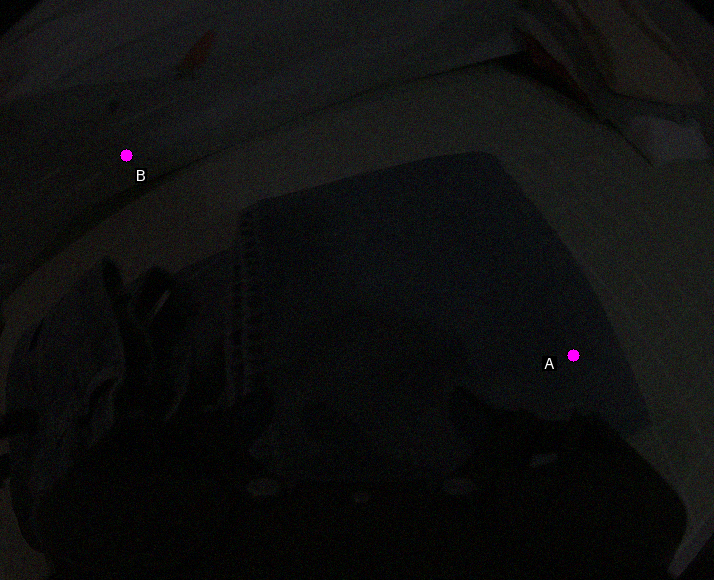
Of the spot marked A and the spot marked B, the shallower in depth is the spot marked A.
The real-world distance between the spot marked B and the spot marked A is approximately 52.4 centimeters.
